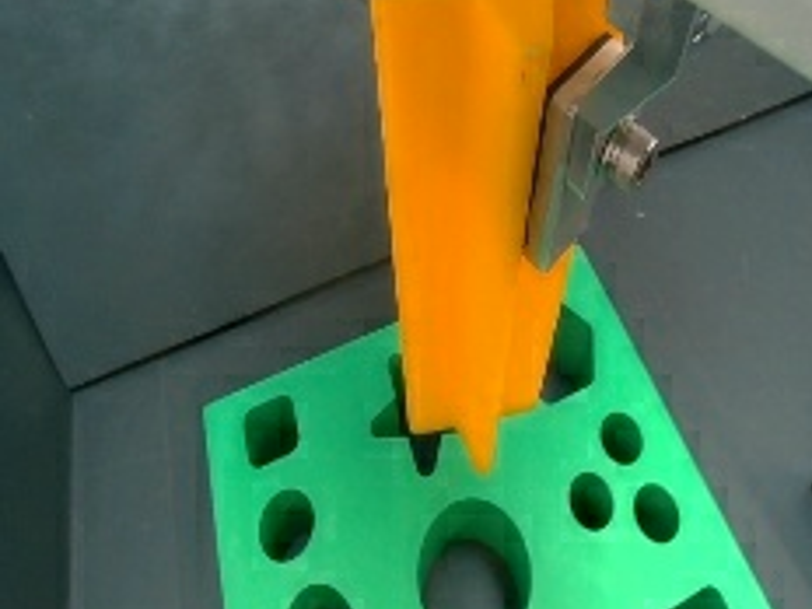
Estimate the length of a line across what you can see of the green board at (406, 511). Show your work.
Real size: about 23.6 cm
Edges: (219, 531), (702, 480)
Apparent size = sqrt((702 - 219)^2 + (531 - 480)^2) = 486 px
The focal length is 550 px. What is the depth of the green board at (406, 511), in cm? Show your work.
Depth = focal length * real size / apparent size = 550 * 23.6 / 486 = 26.7 cm
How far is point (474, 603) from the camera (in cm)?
28.6
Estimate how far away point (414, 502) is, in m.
0.266
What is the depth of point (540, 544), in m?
0.256
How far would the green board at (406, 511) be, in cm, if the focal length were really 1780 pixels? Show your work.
Depth = focal length * real size / apparent size = 1780 * 23.6 / 486 = 86.4 cm
